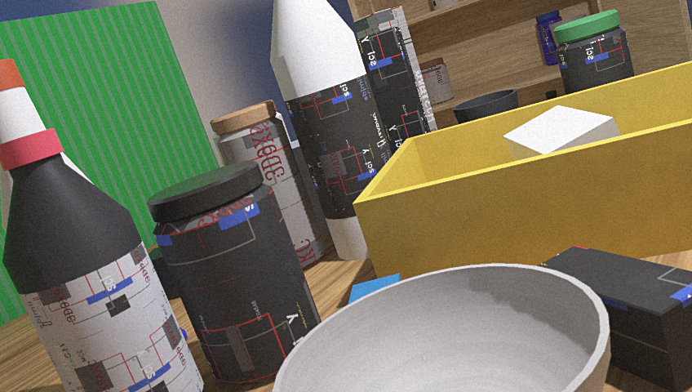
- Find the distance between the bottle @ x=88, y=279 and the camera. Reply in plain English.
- The picture puts the bottle @ x=88, y=279 at a depth of 285 millimetres.
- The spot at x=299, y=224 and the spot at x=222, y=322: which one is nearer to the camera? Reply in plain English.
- Weighing the spot at x=299, y=224 against the spot at x=222, y=322 for camera distance, the nearer is the spot at x=222, y=322.
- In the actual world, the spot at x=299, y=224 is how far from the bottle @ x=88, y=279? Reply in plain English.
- Between the spot at x=299, y=224 and the bottle @ x=88, y=279, the distance is 245 millimetres.
